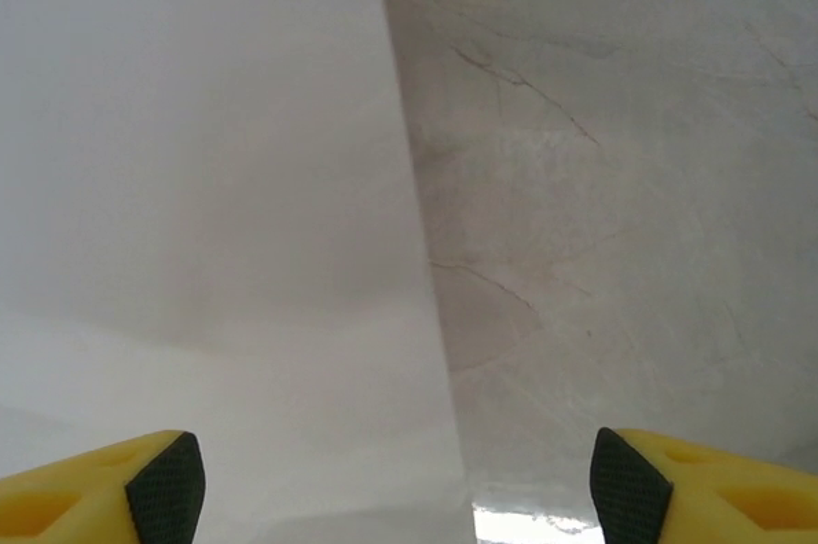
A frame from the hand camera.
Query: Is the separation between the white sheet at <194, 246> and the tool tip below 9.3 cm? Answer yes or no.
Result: Yes.
